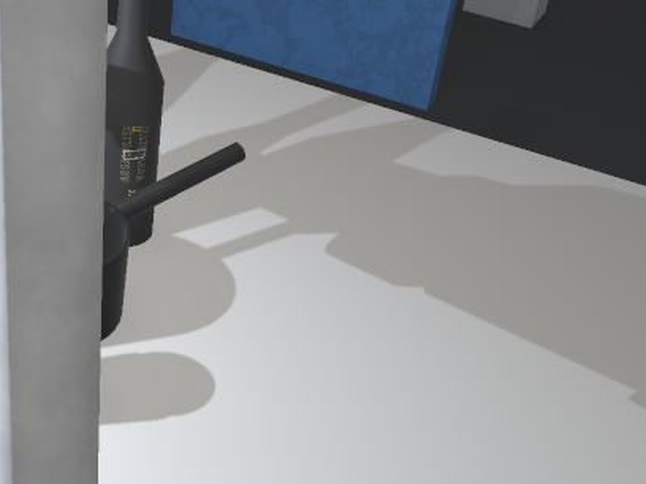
the spot at pixel 501,268 observed depth (feet):
4.6
the spot at pixel 136,128 distance from lens (feet):
4.1
lens-to-spot at pixel 502,304 distance (feet):
4.4
closer to viewer the spot at pixel 559,231 vs the spot at pixel 425,453:
spot at pixel 425,453
the spot at pixel 458,445 depth (feet):
3.6
the spot at pixel 125,157 camera depth (feet):
4.1
